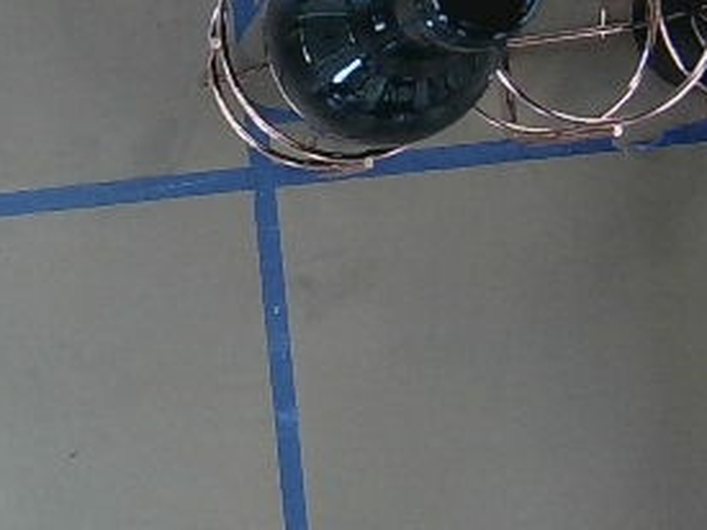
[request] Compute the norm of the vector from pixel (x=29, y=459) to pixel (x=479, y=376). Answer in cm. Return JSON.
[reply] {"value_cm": 19.8}
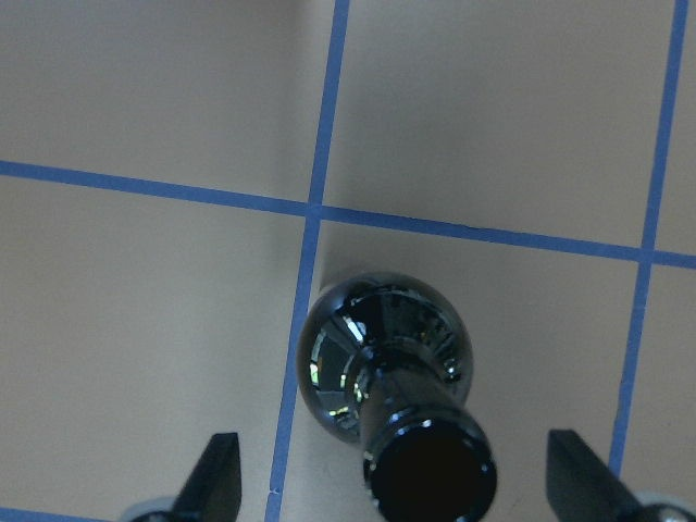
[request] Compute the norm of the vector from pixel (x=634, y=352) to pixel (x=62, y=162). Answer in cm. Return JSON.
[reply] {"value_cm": 42.3}
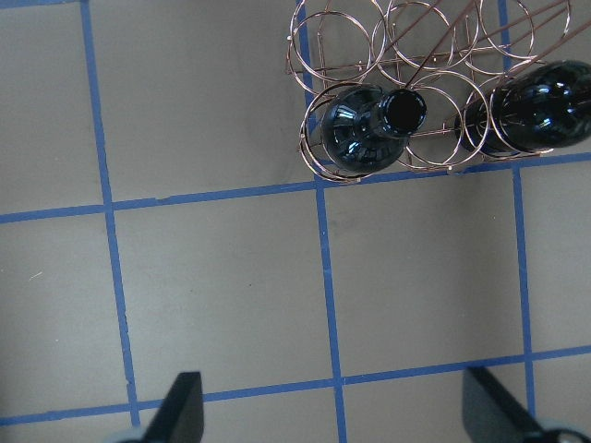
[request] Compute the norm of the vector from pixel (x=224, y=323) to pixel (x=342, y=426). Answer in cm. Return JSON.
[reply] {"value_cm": 19.3}
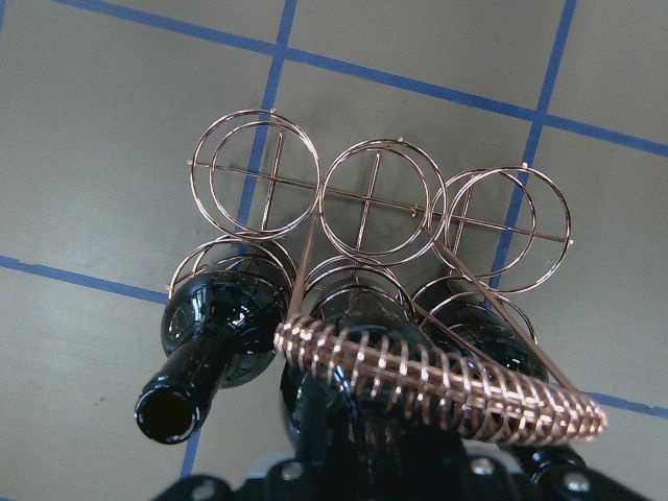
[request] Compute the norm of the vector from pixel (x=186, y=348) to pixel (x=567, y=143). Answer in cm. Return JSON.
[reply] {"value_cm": 37.2}
